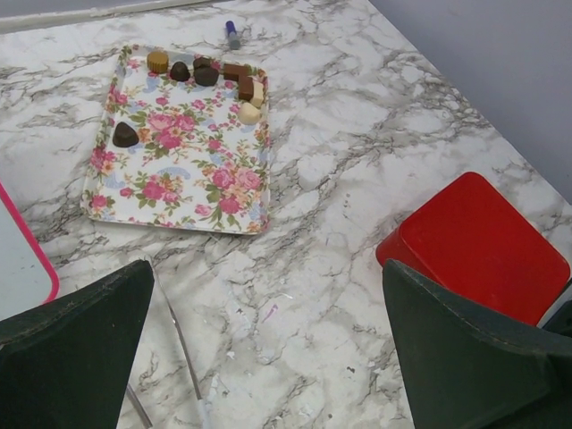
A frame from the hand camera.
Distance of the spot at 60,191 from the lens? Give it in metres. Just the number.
0.434

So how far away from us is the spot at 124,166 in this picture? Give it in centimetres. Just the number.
46.8

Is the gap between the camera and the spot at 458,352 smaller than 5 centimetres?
Nope.

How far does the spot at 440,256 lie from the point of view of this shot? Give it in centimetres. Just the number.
44.7

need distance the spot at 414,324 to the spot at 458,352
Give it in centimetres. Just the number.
2.8

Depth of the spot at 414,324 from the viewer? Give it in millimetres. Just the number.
114

